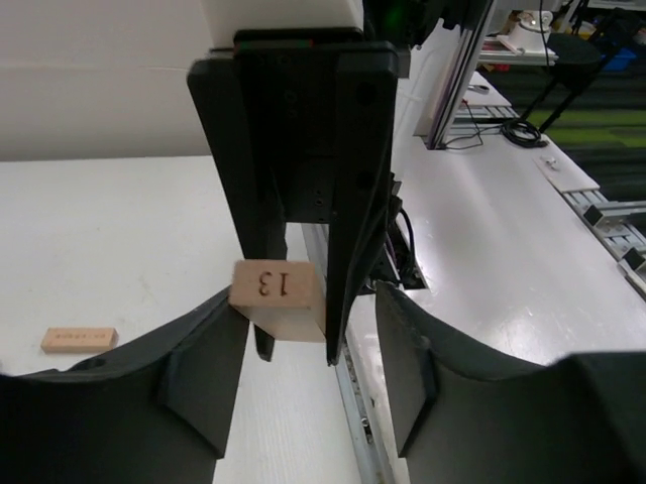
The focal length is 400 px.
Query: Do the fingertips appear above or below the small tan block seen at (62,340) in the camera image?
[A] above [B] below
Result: [A]
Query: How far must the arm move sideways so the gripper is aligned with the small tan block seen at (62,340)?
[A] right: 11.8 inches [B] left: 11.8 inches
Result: [B]
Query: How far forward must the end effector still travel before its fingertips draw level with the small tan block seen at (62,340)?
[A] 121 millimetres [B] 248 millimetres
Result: [A]
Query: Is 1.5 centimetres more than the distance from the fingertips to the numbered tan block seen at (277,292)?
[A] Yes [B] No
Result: [B]
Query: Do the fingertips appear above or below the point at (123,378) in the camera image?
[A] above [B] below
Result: [A]
